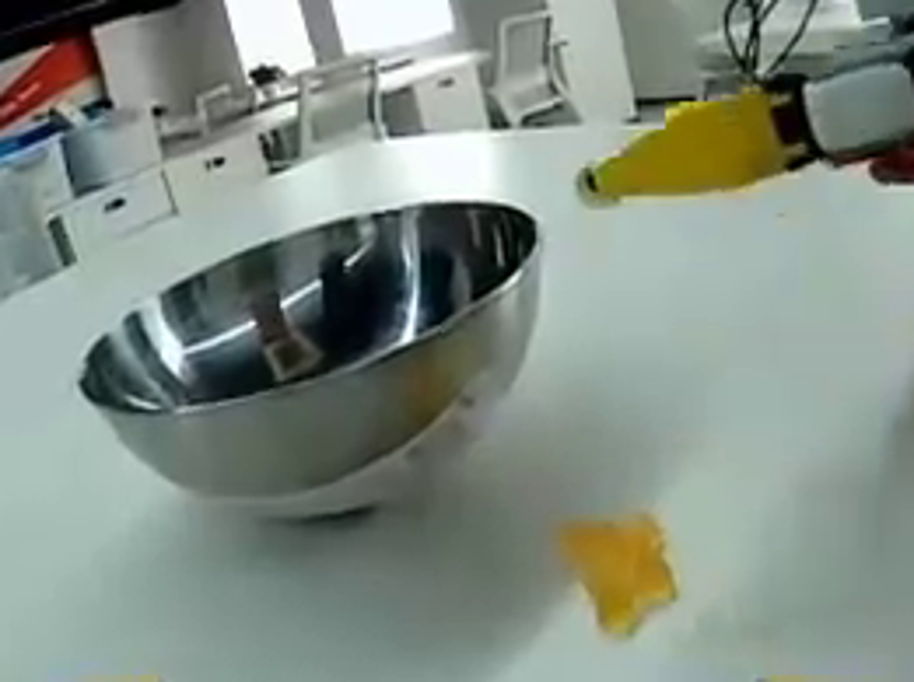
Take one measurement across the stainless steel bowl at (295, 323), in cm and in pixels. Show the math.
True size ≈ 15.4 cm
Edges: (124, 438), (536, 301)
Apparent size = √((536 − 124)² + (438 − 301)²) = 434 px
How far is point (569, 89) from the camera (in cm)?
380.8
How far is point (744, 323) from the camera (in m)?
0.383
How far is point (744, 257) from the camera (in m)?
0.468
